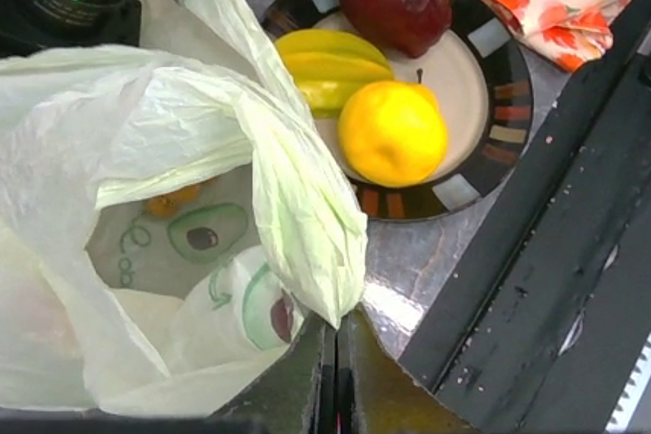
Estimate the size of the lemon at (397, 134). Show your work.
Real size ≈ 7.4 cm
Endpoints: (338, 134), (446, 134)
Apparent size = 446 − 338 = 108 px
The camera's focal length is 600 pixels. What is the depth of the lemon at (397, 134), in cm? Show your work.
Depth = focal length × real size / apparent size = 600 × 7.4 / 108 = 41.1 cm
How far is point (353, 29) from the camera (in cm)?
47.2
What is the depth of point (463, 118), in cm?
46.4
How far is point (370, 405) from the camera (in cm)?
8.5
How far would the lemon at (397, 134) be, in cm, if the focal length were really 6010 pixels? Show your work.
Depth = focal length × real size / apparent size = 6010 × 7.4 / 108 = 411.8 cm
